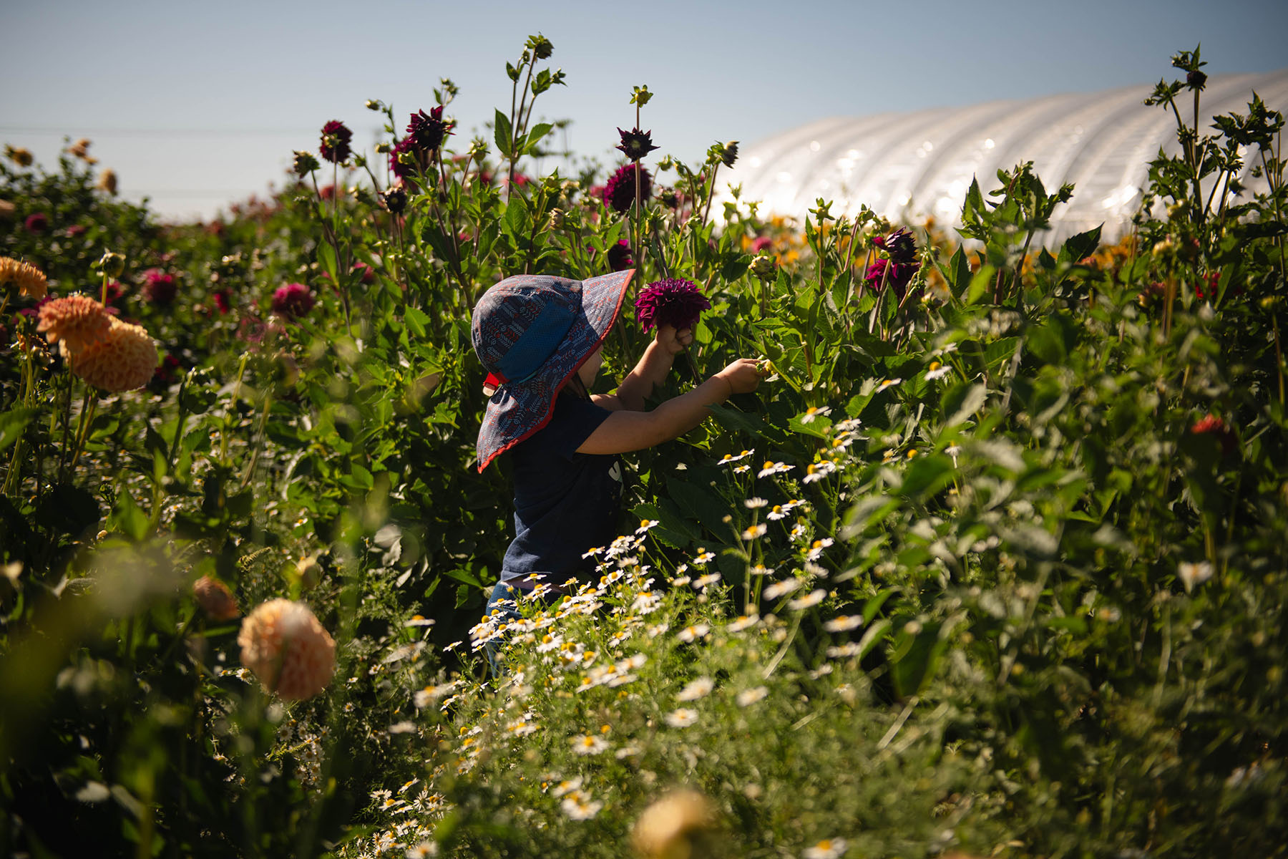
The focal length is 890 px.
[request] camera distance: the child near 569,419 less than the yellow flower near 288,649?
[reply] No.
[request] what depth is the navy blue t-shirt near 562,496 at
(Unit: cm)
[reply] 122.3 cm.
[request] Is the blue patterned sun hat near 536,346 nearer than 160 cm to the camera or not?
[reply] Yes.
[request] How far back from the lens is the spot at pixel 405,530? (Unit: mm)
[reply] 1330 mm.
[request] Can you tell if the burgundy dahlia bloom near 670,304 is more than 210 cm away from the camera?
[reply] No.
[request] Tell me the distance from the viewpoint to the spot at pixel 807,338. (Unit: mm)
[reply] 1075 mm.
